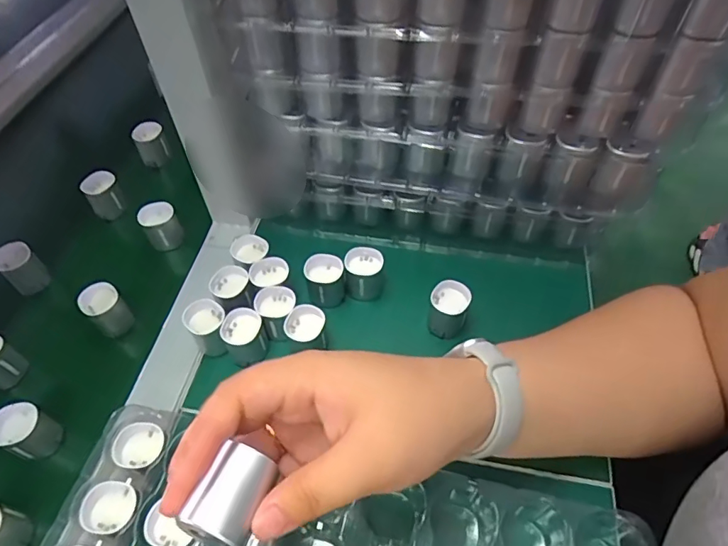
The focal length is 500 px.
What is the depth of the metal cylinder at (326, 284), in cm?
40.5
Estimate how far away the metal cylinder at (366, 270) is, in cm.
40.8
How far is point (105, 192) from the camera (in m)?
0.467
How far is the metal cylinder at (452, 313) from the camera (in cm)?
38.5
